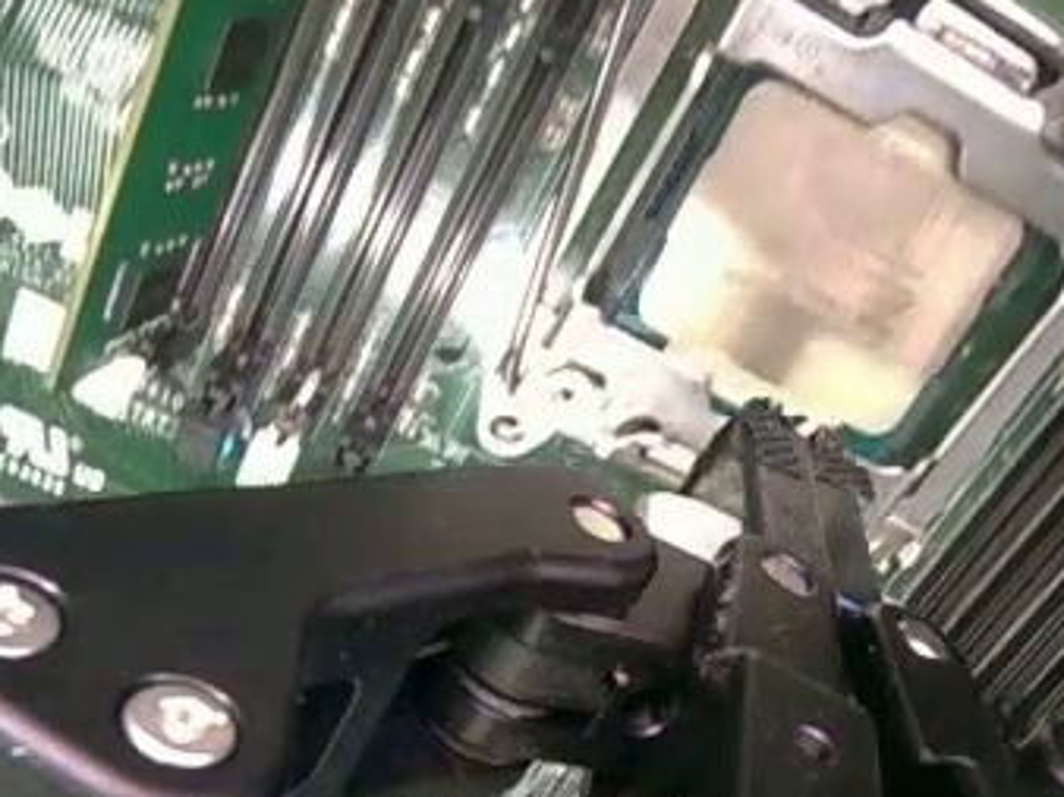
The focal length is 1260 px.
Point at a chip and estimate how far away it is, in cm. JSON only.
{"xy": [829, 266], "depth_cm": 17.3}
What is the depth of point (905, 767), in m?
0.106
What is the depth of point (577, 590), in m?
0.109
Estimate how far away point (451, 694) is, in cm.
10.7
